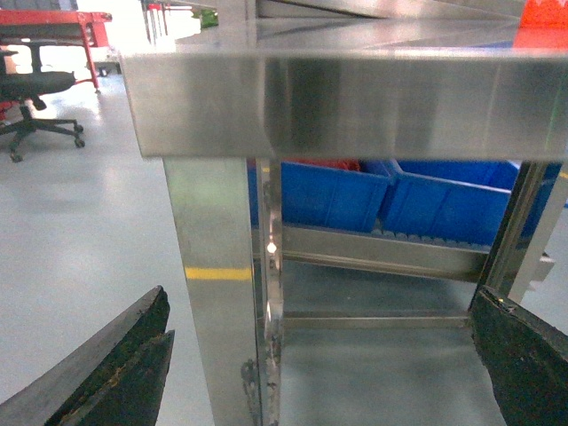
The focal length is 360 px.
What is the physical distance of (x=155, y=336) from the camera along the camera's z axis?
90 mm

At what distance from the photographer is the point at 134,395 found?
78 mm

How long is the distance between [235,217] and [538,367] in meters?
0.132

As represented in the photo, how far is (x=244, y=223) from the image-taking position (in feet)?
0.584

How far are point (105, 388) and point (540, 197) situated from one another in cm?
87.8

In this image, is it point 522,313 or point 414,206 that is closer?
point 522,313

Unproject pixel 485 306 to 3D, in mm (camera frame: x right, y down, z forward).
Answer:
(51, 22, 92)

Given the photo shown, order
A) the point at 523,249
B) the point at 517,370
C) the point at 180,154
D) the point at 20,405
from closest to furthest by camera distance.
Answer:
the point at 20,405 < the point at 517,370 < the point at 180,154 < the point at 523,249

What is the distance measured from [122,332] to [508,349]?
89 mm

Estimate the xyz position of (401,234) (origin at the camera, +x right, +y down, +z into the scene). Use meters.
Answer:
(0.299, 0.037, 0.960)

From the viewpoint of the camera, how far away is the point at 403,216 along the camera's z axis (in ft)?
3.091

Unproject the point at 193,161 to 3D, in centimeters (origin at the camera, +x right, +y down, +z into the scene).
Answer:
(-4.4, -2.7, 16.3)

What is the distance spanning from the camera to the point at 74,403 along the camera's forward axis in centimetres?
6.3

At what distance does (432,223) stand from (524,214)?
0.714ft

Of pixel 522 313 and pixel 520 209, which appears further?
pixel 520 209

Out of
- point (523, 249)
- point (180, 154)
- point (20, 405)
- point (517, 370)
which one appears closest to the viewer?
point (20, 405)

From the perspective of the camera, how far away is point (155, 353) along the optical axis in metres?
0.087

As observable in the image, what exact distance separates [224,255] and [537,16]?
0.402m

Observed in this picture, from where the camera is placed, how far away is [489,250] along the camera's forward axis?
95.8 cm

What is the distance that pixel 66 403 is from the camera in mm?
62

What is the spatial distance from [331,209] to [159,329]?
0.842m

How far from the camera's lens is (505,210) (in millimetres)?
845

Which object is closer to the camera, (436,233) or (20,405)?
(20,405)
